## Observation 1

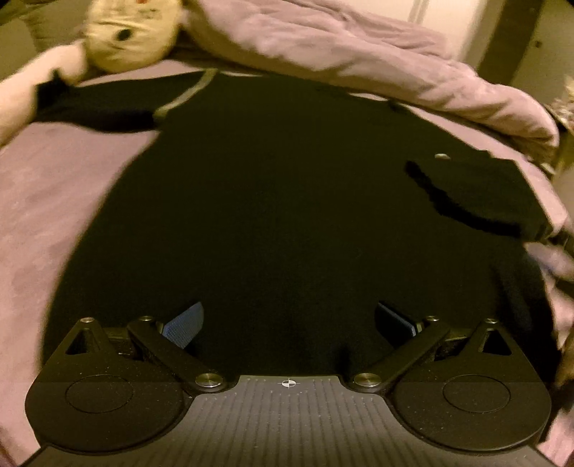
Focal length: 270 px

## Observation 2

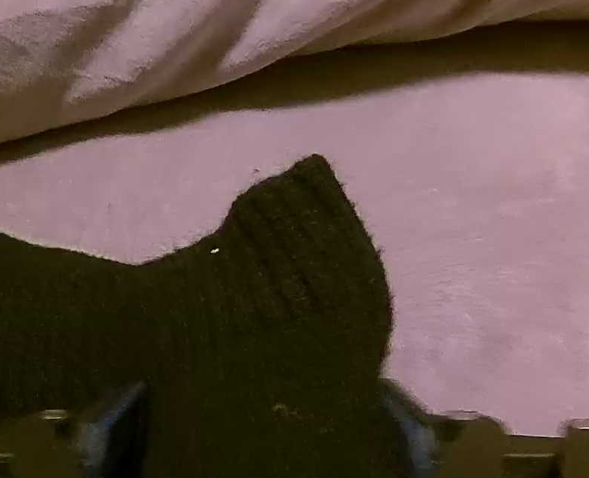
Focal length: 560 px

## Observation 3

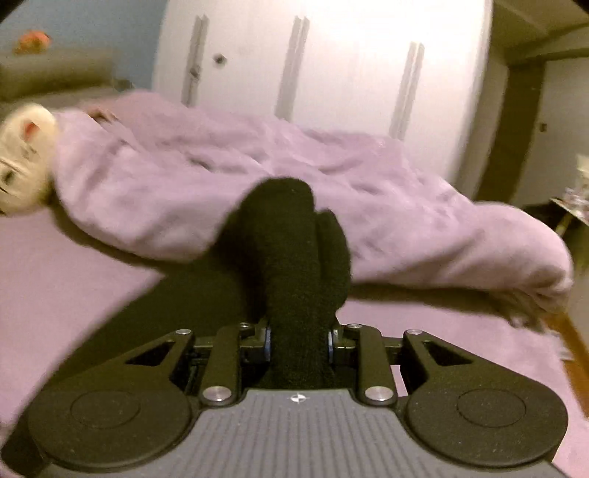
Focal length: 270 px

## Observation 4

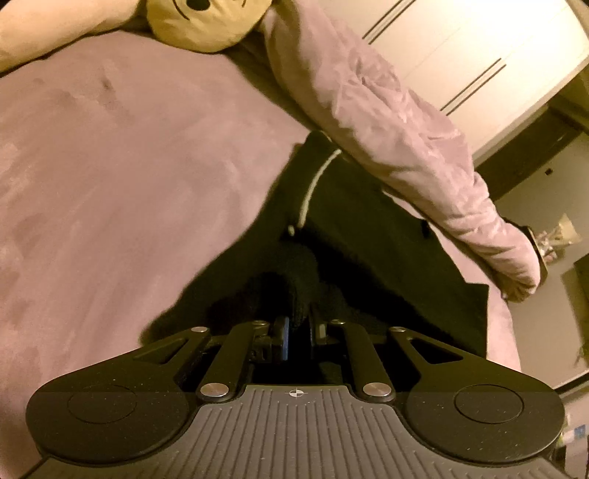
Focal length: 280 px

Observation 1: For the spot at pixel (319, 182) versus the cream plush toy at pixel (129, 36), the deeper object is the cream plush toy at pixel (129, 36).
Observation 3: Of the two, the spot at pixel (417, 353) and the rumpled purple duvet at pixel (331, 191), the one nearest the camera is the spot at pixel (417, 353).
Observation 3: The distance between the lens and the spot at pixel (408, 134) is one hundred sixty-six centimetres.
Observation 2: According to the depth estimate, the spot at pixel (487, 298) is twenty centimetres from the camera.
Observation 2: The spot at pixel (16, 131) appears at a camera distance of twenty-seven centimetres.
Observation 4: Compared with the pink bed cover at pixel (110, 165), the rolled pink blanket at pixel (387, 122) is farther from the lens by thirty-one centimetres.
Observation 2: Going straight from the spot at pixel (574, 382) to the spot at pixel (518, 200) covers nine centimetres.
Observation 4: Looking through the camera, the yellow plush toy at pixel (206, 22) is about thirty-eight centimetres away.
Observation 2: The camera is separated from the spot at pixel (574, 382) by seventeen centimetres.
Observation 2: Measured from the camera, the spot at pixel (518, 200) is twenty-four centimetres away.
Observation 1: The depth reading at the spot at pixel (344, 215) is twenty-seven centimetres.
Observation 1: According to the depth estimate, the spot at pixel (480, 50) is two hundred twenty-four centimetres from the camera.
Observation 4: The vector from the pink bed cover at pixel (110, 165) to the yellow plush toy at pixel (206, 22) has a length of thirty-nine centimetres.
